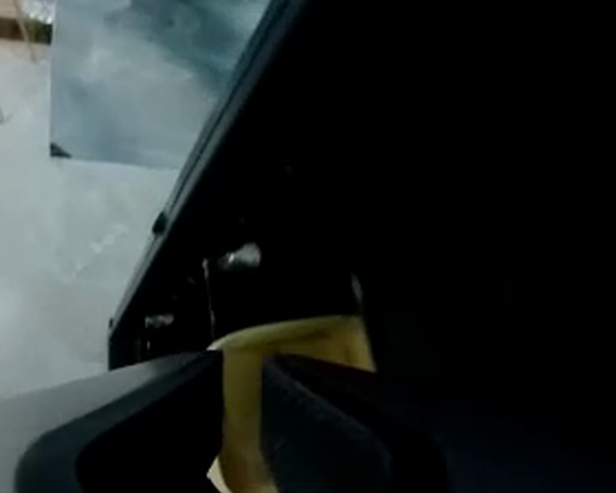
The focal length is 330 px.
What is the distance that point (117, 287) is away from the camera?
73.8 centimetres

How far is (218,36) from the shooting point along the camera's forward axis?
0.600 m

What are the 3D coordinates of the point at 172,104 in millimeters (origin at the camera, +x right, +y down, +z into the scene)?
(-333, -354, 731)

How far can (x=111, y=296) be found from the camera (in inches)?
28.33

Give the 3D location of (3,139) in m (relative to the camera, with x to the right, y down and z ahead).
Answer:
(-0.850, -0.281, 0.660)

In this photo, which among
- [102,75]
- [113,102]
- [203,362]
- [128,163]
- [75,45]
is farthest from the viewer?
[128,163]

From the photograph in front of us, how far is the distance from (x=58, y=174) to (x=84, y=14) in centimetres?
47.1

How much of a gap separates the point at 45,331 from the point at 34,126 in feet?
2.010

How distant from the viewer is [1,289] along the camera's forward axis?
560 mm

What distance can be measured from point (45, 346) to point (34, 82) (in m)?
0.850

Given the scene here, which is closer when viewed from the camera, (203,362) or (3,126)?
(203,362)

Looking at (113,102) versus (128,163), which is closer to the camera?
(113,102)

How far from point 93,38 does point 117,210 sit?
46.4 centimetres

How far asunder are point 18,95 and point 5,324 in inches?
28.41

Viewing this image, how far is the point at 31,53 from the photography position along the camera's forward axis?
0.790 metres

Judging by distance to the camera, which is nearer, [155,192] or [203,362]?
[203,362]

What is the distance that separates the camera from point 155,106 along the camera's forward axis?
71.6cm

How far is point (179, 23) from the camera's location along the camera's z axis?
21.31 inches

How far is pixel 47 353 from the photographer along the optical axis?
0.582 meters

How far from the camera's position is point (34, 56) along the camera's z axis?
31.22 inches

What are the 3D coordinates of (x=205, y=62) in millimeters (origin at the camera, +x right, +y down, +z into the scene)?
(-222, -416, 652)

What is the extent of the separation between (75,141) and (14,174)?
0.196m

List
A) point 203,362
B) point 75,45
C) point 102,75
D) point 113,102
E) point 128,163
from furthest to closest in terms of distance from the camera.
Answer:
point 128,163 > point 113,102 > point 102,75 > point 75,45 > point 203,362
